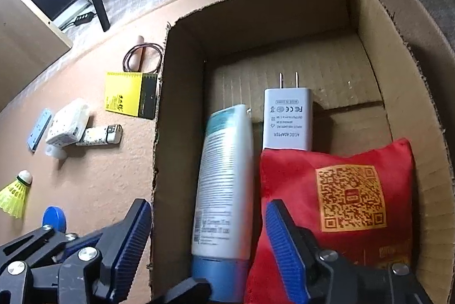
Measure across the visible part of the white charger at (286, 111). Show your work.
True size: about 3.5 cm
Endpoints: (263, 111), (313, 112)
Apparent size = sqrt((313 - 263)^2 + (112 - 111)^2) = 50 px
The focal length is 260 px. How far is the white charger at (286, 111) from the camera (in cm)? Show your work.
Depth = focal length * true size / apparent size = 260 * 3.5 / 50 = 18.2 cm
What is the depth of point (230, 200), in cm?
16.3
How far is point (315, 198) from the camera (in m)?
0.124
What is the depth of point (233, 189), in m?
0.166
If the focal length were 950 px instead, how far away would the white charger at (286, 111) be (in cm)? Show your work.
Depth = focal length * true size / apparent size = 950 * 3.5 / 50 = 66.5 cm
